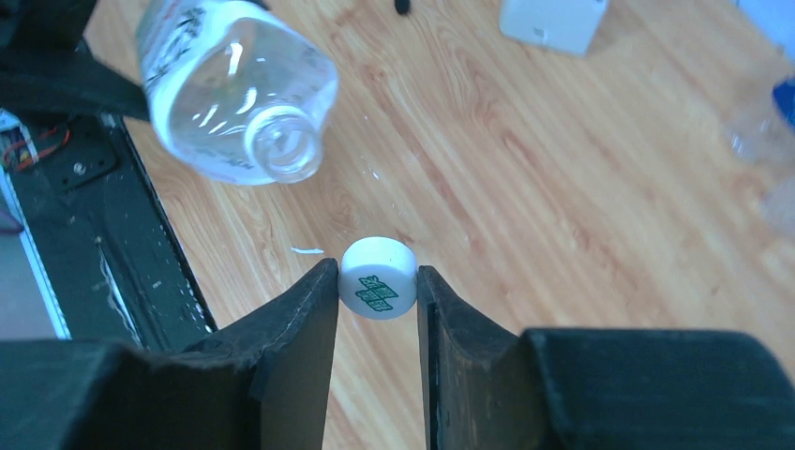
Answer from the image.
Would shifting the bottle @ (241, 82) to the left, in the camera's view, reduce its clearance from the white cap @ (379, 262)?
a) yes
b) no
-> b) no
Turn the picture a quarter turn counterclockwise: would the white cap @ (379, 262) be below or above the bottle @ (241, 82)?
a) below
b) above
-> b) above
